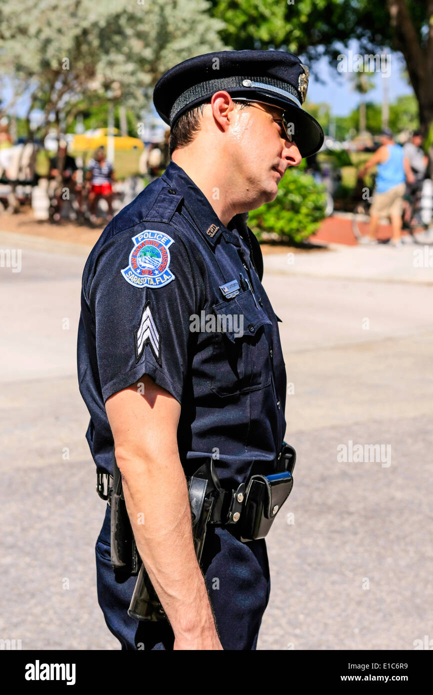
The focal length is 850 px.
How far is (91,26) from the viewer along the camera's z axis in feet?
60.6

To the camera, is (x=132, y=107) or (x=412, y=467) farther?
(x=132, y=107)

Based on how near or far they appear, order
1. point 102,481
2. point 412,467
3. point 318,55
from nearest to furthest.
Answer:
point 102,481 < point 412,467 < point 318,55

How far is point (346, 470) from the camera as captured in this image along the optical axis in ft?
17.5

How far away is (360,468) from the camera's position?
538cm

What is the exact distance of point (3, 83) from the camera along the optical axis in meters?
20.6

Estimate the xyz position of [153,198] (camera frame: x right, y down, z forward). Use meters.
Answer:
(-0.14, -0.33, 1.86)

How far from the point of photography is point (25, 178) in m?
23.1

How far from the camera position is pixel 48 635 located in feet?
11.3

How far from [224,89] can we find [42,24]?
1764cm

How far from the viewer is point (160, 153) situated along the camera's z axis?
2627 cm

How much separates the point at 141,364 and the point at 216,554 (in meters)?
0.55

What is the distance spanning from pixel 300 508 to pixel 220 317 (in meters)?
3.12

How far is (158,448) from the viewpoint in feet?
5.45

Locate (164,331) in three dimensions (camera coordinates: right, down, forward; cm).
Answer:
(-10, -3, 169)

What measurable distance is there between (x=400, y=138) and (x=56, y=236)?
12.8 meters

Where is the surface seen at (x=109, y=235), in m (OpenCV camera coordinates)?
(-0.23, -0.24, 1.79)

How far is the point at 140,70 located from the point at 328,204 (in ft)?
19.7

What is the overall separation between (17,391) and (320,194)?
10.0 meters

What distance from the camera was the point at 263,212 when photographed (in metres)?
15.7

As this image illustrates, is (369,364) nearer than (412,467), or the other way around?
(412,467)
